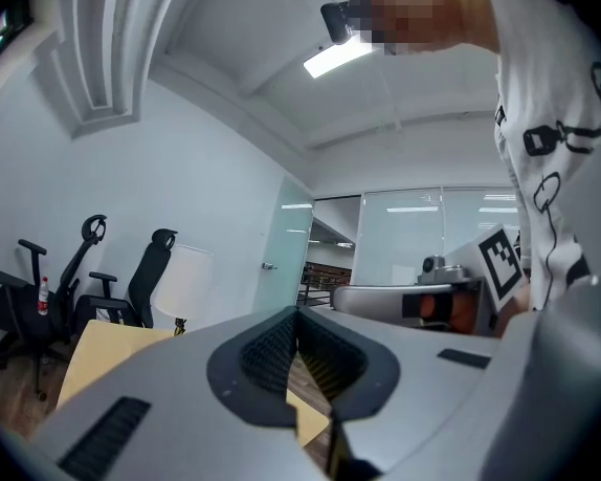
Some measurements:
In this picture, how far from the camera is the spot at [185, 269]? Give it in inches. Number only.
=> 13.1
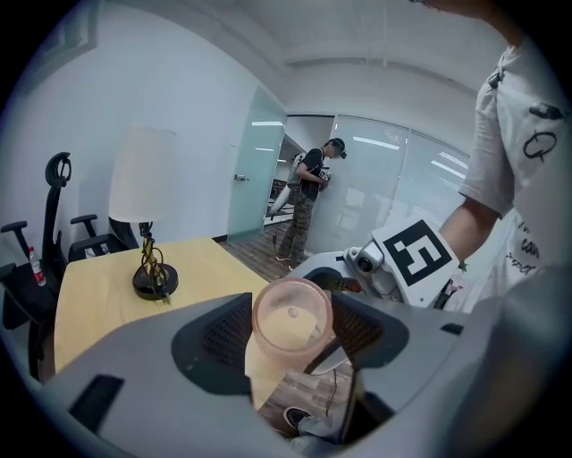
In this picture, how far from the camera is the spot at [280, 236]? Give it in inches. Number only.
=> 111.6
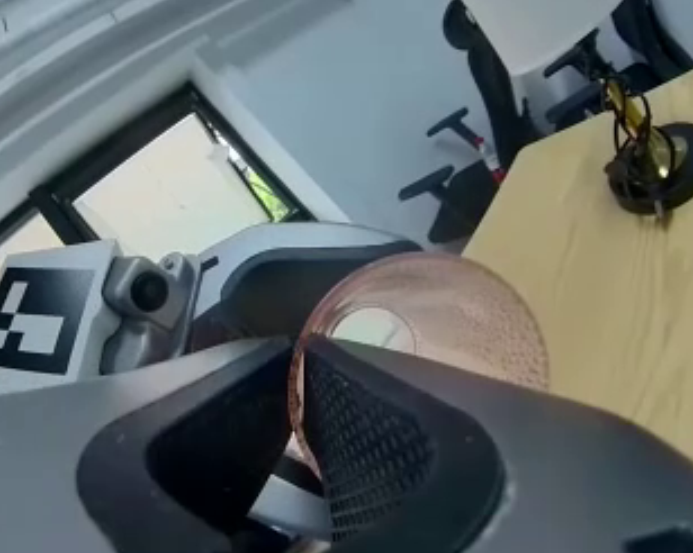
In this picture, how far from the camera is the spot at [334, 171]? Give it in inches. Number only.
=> 55.8
